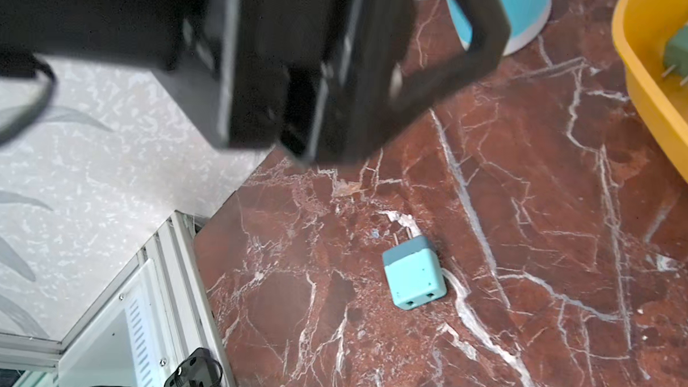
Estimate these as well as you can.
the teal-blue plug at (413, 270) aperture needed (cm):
4.3
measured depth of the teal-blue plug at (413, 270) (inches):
12.0
